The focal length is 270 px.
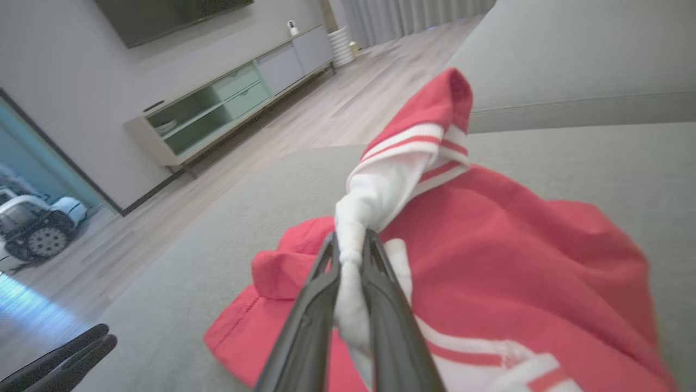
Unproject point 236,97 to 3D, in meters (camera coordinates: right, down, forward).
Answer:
(-0.917, -0.984, 2.174)

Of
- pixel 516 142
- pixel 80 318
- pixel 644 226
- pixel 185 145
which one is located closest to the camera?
pixel 644 226

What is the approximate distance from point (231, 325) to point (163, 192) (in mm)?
2253

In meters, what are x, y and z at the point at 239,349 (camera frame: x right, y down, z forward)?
(-0.078, 0.095, 0.191)

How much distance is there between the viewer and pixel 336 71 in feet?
10.299

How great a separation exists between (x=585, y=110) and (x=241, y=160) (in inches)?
74.45

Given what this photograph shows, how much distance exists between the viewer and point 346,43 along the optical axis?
309.5 centimetres

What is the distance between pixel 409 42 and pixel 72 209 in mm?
3492

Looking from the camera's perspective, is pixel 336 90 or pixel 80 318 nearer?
pixel 80 318

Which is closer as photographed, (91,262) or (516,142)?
(516,142)

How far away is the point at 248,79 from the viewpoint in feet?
7.315

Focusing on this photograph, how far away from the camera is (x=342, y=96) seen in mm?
2189

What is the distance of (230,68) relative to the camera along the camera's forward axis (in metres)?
2.089

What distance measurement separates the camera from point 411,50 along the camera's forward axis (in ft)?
8.543

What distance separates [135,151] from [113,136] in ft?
0.501

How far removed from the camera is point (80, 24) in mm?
1510

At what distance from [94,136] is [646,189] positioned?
95.32 inches

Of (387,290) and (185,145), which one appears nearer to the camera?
(387,290)

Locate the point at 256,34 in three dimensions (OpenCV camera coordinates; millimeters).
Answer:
(-855, -1700, 2450)

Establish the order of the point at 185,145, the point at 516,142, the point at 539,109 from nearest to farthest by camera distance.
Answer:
the point at 516,142 → the point at 539,109 → the point at 185,145

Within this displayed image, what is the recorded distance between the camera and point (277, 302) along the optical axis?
0.212 meters

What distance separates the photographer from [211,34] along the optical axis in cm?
213.3

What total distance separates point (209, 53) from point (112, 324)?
2.484 meters
